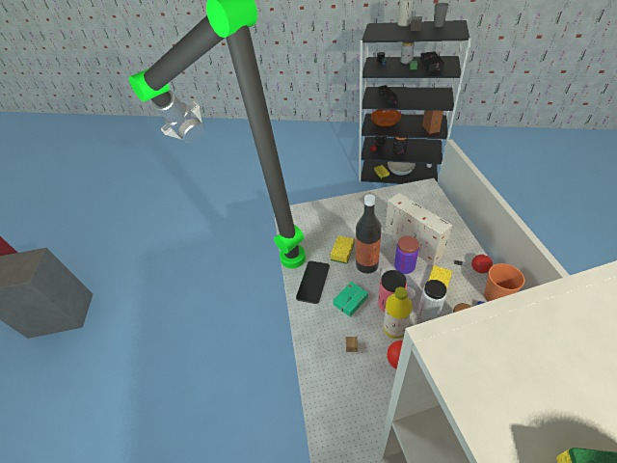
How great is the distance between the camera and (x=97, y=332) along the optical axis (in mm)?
1838

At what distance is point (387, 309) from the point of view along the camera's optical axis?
0.920m

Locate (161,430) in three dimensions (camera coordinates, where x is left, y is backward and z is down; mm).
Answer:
(625, -1477, 846)

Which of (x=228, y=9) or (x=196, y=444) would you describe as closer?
(x=228, y=9)

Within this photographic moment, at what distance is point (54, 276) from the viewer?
67.89 inches

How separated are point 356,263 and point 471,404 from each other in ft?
2.785

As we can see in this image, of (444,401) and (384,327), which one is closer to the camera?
(444,401)

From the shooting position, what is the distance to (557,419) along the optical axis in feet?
1.001

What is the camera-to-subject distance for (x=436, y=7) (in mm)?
1772

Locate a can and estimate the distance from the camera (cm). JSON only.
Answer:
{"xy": [191, 130], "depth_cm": 116.7}

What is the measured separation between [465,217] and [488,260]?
282mm

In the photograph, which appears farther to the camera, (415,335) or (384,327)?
(384,327)

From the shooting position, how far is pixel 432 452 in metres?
0.539

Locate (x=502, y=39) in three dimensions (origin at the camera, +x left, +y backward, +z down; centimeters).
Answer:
(-130.6, -233.7, -129.3)

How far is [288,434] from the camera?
1.419m

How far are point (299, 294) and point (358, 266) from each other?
0.216m

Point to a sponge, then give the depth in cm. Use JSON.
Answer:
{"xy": [342, 249], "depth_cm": 119.1}

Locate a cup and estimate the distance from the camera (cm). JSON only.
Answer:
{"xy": [504, 280], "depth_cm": 103.1}

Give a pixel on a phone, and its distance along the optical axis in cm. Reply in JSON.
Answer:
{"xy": [312, 282], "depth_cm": 114.2}

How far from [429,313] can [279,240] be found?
1.644ft

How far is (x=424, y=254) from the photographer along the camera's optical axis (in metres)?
1.146
